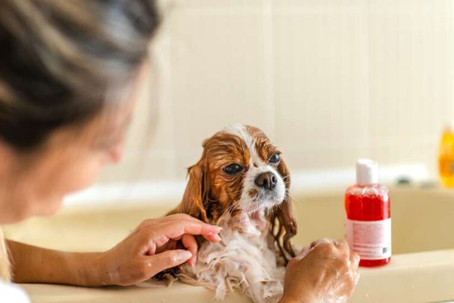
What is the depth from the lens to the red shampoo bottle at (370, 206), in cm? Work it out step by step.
Edge pixels: (364, 158), (370, 267)
True size parallel to the image plane ≈ 15.3 cm
Size in pixels = √((370 − 364)² + (267 − 158)²) = 109 px
Focal length ≈ 630 px
Distance = focal length × true size / size in pixels = 630 × 15.3 / 109 = 88.4 cm
